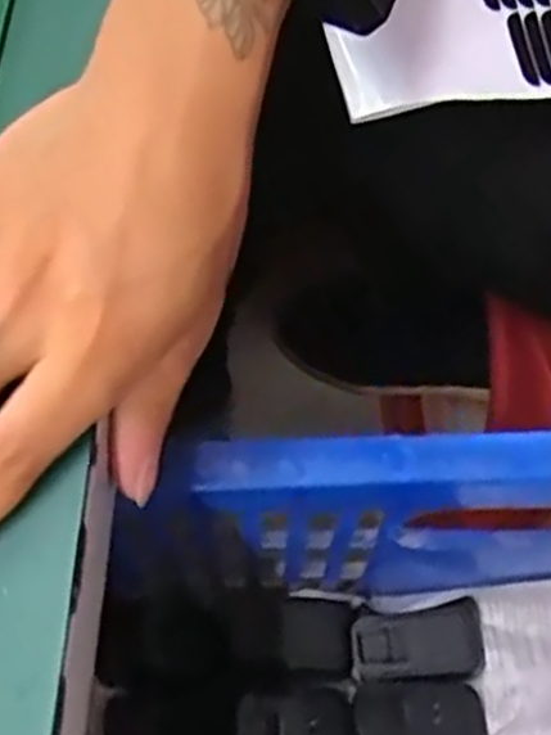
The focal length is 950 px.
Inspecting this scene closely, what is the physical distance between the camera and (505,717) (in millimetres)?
516

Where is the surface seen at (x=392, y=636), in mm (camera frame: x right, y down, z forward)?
(60, 136, 508)

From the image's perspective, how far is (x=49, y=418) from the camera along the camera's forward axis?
0.261 m

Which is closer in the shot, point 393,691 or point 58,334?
point 58,334

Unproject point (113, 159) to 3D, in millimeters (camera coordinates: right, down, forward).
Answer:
(-47, -60, 270)

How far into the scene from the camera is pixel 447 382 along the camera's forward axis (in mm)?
872

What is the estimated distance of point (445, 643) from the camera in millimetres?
507

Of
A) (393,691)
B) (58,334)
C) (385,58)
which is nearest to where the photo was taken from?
(58,334)

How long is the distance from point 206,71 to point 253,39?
1.8 cm

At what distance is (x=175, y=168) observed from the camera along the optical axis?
0.895 ft

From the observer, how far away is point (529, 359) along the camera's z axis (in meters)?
0.625

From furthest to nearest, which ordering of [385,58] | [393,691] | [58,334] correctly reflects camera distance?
[393,691]
[385,58]
[58,334]

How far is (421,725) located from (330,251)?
0.305 meters

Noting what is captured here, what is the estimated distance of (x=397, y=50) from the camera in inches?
15.47

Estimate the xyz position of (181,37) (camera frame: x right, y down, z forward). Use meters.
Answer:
(-0.028, -0.099, 0.276)

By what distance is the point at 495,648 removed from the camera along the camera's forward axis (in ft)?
1.736

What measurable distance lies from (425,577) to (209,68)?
0.331 metres

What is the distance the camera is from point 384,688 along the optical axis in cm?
49.8

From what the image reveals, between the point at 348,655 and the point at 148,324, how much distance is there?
30.8cm

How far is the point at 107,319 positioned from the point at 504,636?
352 mm

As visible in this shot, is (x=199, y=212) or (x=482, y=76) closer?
(x=199, y=212)

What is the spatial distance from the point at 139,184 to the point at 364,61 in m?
0.162
